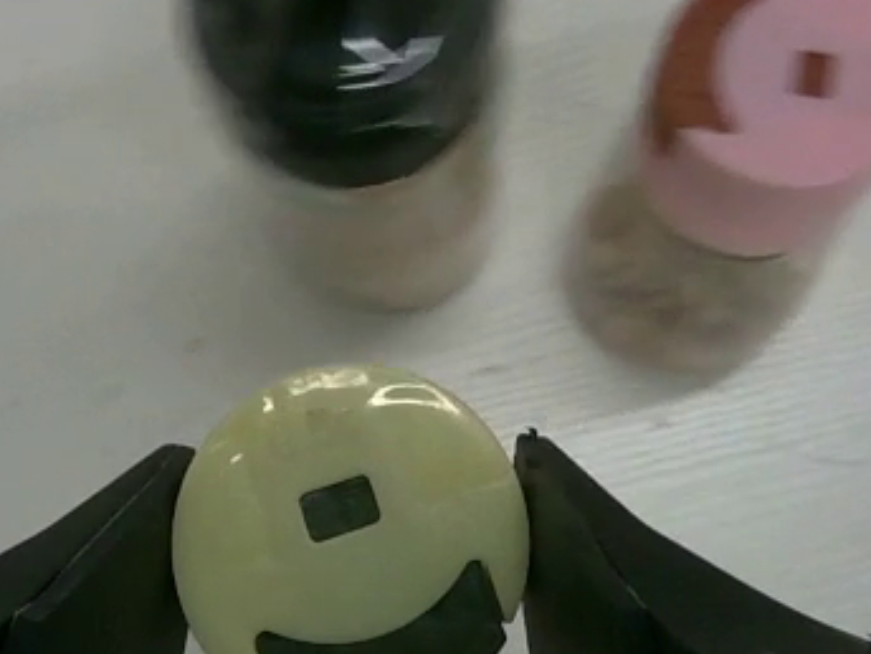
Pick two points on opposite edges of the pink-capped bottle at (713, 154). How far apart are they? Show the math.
Actual size ~ 4.3 cm
Opposite edges: (638, 119), (846, 216)
Size in pixels = sqrt((846 - 638)**2 + (216 - 119)**2) = 230 px
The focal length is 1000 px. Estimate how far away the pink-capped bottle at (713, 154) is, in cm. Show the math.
Distance = focal length * actual size / size in pixels = 1000 * 4.3 / 230 = 18.7 cm
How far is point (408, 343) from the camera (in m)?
0.28
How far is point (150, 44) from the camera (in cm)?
31.6
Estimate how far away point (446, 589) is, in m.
0.13
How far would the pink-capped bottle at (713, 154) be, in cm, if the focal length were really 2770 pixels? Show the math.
Distance = focal length * actual size / size in pixels = 2770 * 4.3 / 230 = 51.8 cm
